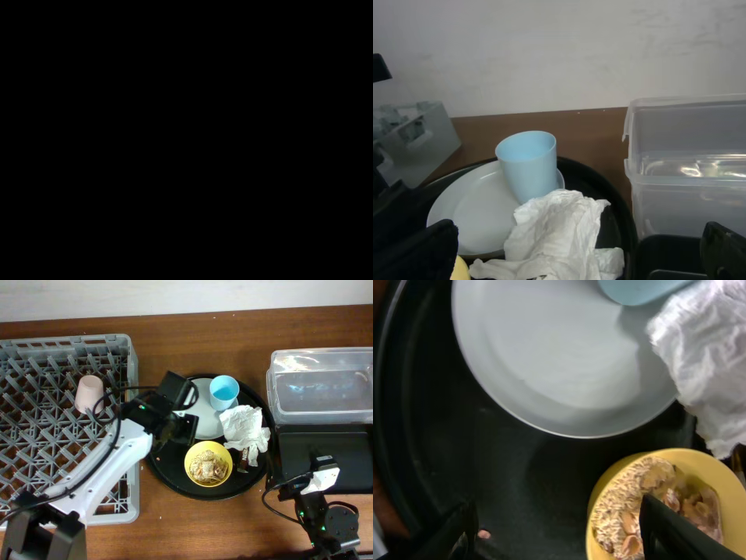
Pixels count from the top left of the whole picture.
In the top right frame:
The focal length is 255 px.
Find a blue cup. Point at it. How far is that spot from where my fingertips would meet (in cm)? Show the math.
Where the fingertips would meet: at (577, 233), depth ≈ 9.5 cm
Blue cup: at (529, 162), depth ≈ 29.0 cm
Ahead = object depth − fingertip depth = 29.0 − 9.5 = 19.5 cm
Right of the fingertips ≈ -5.5 cm
Down from the fingertips ≈ -0.9 cm
Total distance = √(ahead² + right² + down²) = √(19.5² + (-5.5)² + (-0.9)²) = 20.3 cm
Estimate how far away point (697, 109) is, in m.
0.35
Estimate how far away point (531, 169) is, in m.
0.29
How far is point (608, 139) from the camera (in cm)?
49.7
